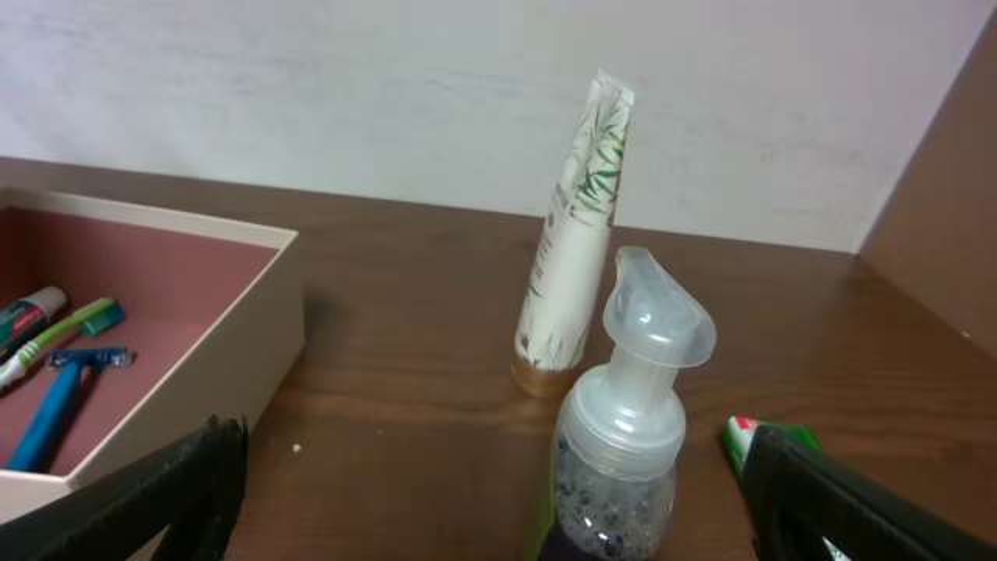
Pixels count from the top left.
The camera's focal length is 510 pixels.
To get the white leaf-printed tube sharp after focusing on the bottle located at (620, 419), would the focus have to move farther out? Answer: yes
Would the white leaf-printed tube have a smaller row number than the bottle located at (620, 419) in an image array where row 0 is the top? Answer: yes
